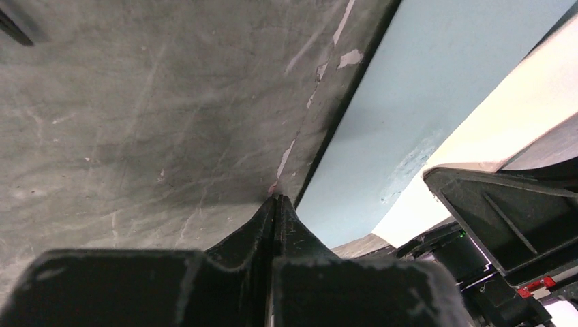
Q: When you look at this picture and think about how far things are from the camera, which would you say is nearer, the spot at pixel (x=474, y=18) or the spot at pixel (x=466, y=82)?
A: the spot at pixel (x=474, y=18)
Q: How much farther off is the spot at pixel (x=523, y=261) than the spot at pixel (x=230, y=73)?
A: 10.7 centimetres
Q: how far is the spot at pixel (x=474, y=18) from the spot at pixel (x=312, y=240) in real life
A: 9.5 centimetres
